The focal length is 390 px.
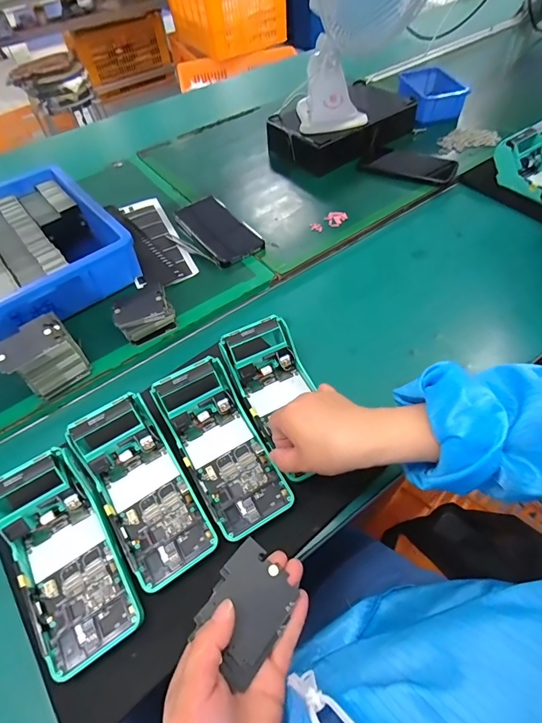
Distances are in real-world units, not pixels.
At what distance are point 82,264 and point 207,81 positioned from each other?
196.9cm

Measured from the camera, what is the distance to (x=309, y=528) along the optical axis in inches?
14.35

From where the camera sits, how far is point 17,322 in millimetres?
488

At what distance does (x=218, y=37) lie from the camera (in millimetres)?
1853

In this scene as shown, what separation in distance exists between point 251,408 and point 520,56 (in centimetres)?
128.0

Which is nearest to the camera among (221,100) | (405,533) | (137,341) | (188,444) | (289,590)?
(289,590)

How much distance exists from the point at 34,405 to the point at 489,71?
4.988ft

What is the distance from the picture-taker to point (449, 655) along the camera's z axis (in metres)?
0.213

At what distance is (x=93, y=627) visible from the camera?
1.055 ft

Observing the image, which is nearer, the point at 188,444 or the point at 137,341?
the point at 188,444

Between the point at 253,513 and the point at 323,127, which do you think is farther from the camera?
the point at 323,127

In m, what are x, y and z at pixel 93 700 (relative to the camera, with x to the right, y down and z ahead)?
(-0.135, 0.258, 0.301)

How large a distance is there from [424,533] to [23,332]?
0.609m

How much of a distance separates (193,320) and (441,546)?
1.598 ft

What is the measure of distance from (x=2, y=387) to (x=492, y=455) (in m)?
0.572

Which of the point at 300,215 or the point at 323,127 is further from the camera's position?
the point at 300,215

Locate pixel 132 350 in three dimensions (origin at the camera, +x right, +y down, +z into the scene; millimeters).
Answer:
(-176, -14, 502)

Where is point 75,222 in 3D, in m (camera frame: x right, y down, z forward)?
(-0.303, -0.215, 0.611)

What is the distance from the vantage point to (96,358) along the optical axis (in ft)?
1.625

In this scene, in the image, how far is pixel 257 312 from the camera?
0.612 metres

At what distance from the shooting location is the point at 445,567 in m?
0.581

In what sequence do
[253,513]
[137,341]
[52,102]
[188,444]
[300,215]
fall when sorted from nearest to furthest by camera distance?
[253,513] < [188,444] < [137,341] < [300,215] < [52,102]

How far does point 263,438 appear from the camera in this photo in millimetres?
403
